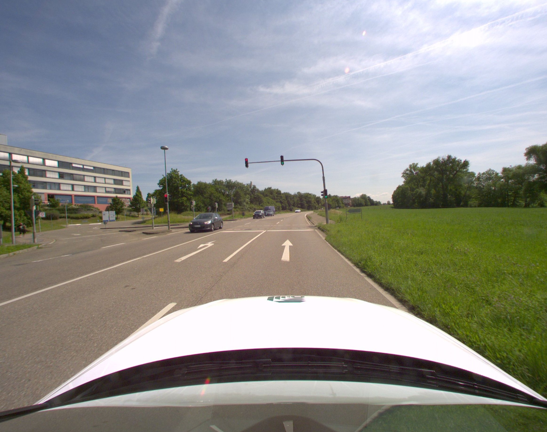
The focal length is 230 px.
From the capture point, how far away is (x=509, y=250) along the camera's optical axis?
6.38 meters

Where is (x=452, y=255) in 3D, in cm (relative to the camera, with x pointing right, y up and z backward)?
(417, -89, -517)

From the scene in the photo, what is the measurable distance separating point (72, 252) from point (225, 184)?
6970 centimetres

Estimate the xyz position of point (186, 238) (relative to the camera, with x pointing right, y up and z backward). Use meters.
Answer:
(-5.03, -1.28, -13.58)

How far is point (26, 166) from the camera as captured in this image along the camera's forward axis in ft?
253

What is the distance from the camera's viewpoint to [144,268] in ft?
21.2

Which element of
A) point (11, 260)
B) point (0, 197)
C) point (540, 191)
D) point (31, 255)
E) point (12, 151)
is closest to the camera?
point (11, 260)

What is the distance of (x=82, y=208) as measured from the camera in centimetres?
8004

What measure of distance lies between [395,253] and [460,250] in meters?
2.06

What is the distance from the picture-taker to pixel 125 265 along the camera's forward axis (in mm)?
6890

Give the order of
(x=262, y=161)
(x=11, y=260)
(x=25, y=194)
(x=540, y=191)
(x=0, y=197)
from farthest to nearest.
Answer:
(x=540, y=191) → (x=25, y=194) → (x=0, y=197) → (x=262, y=161) → (x=11, y=260)

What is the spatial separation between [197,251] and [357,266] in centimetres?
582

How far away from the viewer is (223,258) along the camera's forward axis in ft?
24.6

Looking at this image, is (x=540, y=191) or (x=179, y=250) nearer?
(x=179, y=250)

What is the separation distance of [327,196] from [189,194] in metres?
57.4

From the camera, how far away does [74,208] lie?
3102 inches

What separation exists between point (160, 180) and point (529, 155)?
106 meters

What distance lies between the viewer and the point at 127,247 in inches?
438

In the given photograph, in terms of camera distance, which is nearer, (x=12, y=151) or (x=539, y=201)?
(x=539, y=201)

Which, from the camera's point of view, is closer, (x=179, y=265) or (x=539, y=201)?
(x=179, y=265)

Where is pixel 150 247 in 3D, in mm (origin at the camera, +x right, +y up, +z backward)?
(-5479, -1378, -10528)

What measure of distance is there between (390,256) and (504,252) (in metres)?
3.25

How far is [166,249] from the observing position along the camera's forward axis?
974cm
